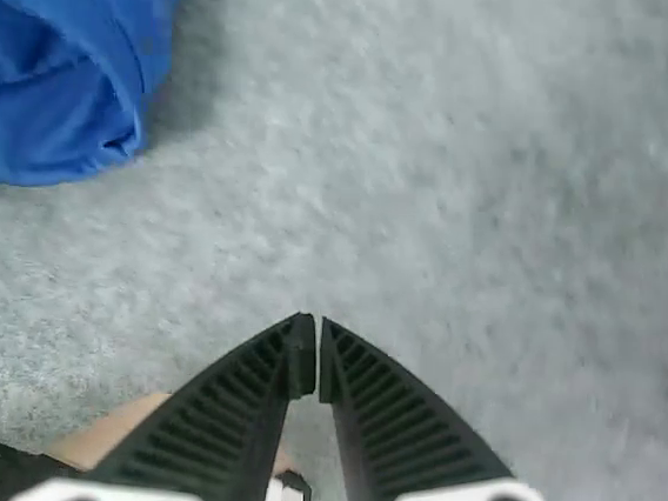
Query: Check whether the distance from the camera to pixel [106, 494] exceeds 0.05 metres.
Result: yes
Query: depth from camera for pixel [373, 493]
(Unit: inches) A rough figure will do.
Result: It's roughly 3 inches from the lens.
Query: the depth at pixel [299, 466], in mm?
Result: I'd estimate 263 millimetres.
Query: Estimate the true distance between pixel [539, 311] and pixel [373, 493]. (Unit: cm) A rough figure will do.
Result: Around 18 centimetres.
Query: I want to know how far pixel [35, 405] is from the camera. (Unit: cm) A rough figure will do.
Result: I'd estimate 25 centimetres.
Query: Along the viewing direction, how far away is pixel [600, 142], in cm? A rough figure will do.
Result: That's 22 centimetres.
